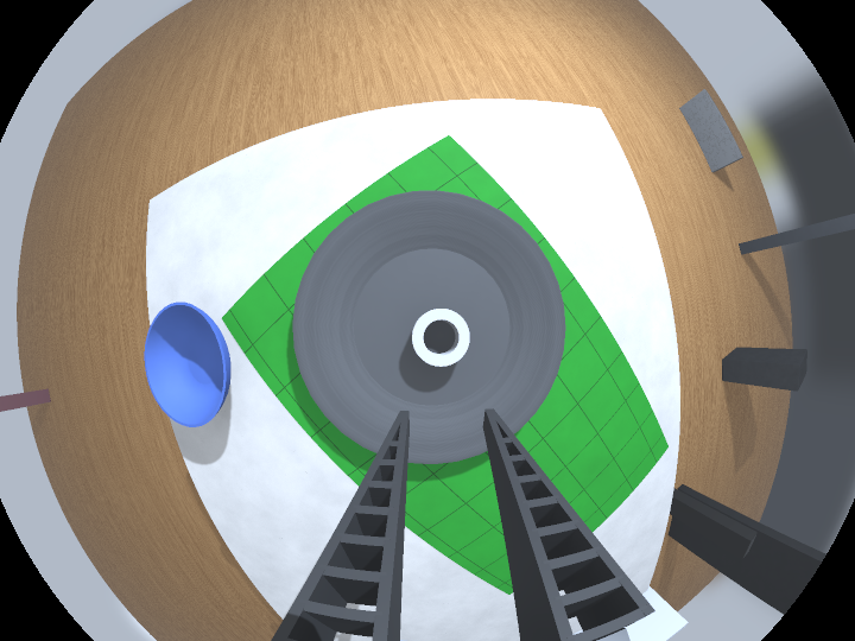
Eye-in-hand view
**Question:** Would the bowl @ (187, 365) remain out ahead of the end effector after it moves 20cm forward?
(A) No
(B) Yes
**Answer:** A

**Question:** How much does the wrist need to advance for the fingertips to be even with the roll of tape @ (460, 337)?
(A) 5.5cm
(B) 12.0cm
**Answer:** B

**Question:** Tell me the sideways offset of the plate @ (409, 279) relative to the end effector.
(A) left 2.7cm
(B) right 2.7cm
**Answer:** A

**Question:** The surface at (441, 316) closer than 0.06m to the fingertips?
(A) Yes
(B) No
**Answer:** B

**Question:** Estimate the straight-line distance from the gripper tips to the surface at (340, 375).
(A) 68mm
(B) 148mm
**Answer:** B

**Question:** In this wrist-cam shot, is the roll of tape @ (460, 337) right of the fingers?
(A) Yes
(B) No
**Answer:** A

